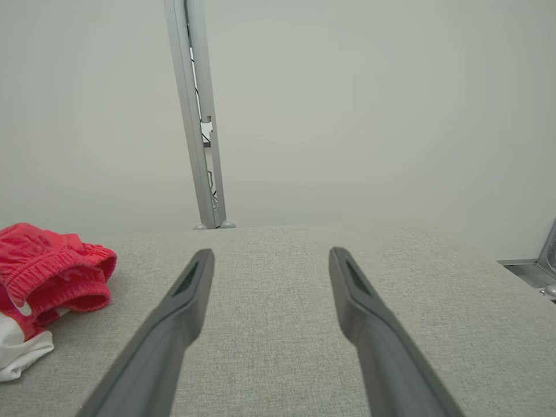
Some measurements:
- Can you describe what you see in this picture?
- I see my two grey gripper fingers over a grey textured surface, with crumpled red and white fabric on the left and a metal post in front of a plain pale wall.
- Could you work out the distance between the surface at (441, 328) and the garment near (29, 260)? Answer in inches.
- The distance from the surface at (441, 328) to the garment near (29, 260) is 12.8 inches.
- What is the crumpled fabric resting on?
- The crumpled fabric is resting on the grey textured surface.
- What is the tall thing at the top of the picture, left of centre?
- It is a grey metal post with wires running along it.
